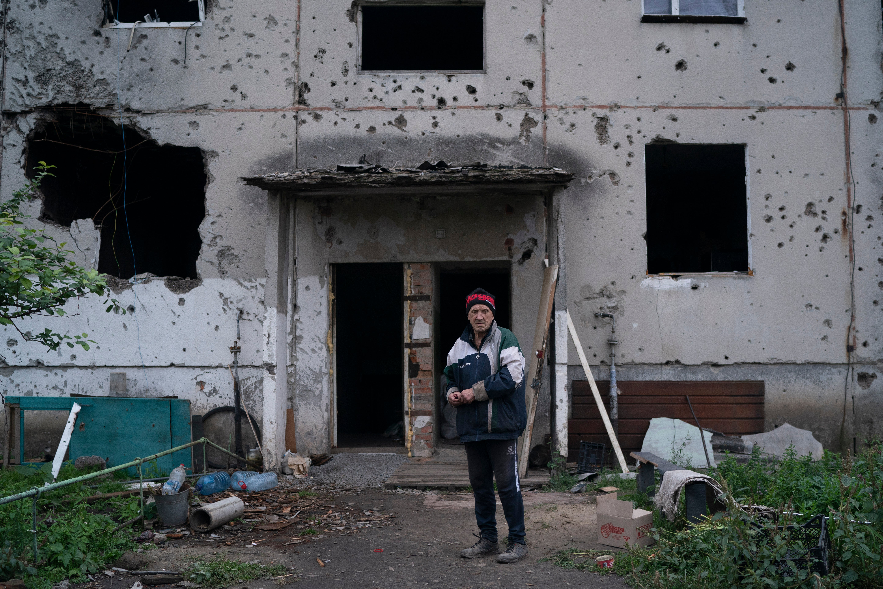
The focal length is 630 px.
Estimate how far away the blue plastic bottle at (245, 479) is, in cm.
686.3
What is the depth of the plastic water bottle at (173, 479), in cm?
575.4
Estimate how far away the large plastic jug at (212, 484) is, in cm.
662.5
